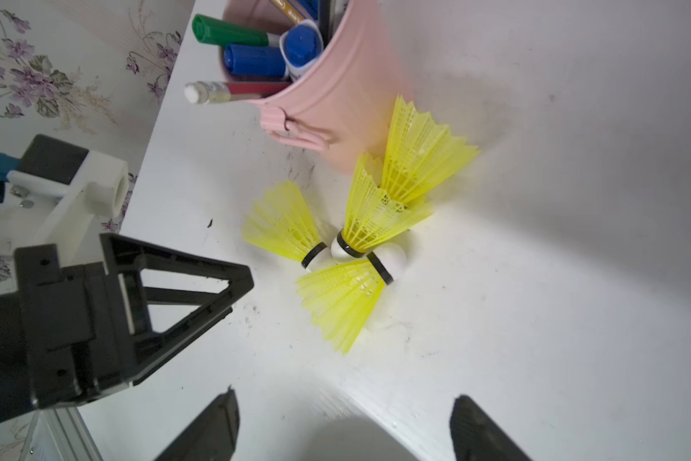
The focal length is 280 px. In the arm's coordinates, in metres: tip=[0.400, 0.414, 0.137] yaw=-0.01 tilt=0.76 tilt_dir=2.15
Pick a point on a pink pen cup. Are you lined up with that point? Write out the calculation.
Pink pen cup: at (337, 100)
Where the gripper would land if it went straight down: (416, 349)
Error right in the picture ~ -0.018 m
Error up in the picture ~ 0.135 m
Picture right, in the arm's axes = (cos(yaw), sin(yaw)) = (cos(-0.01), sin(-0.01)) = (1.000, -0.010)
Picture up, in the arm's axes = (-sin(yaw), cos(yaw)) = (0.010, 1.000)
Move = error right * picture right + error up * picture up = -0.018 * (1.000, -0.010) + 0.135 * (0.010, 1.000) = (-0.017, 0.135) m
New position = tip + move = (0.400, 0.414) + (-0.017, 0.135) = (0.383, 0.549) m
Distance to move = sqrt((-0.017)**2 + 0.135**2) = 0.136 m
Lined up (within 0.02 m)? 0.136 >= 0.02, so no
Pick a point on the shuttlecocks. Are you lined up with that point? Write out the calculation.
Shuttlecocks: at (340, 300)
Where the gripper would land if it went straight down: (416, 349)
Error right in the picture ~ -0.046 m
Error up in the picture ~ 0.033 m
Picture right, in the arm's axes = (cos(yaw), sin(yaw)) = (cos(-0.01), sin(-0.01)) = (1.000, -0.010)
Picture up, in the arm's axes = (-sin(yaw), cos(yaw)) = (0.010, 1.000)
Move = error right * picture right + error up * picture up = -0.046 * (1.000, -0.010) + 0.033 * (0.010, 1.000) = (-0.046, 0.033) m
New position = tip + move = (0.400, 0.414) + (-0.046, 0.033) = (0.354, 0.447) m
Distance to move = sqrt((-0.046)**2 + 0.033**2) = 0.057 m
Lined up (within 0.02 m)? 0.057 >= 0.02, so no
